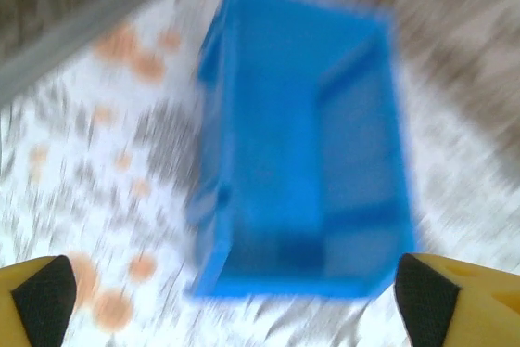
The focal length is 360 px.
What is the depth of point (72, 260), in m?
0.289
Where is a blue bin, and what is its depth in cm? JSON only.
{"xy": [299, 208], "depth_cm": 35.9}
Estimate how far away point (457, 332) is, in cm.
6.9
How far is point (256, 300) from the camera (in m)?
0.322
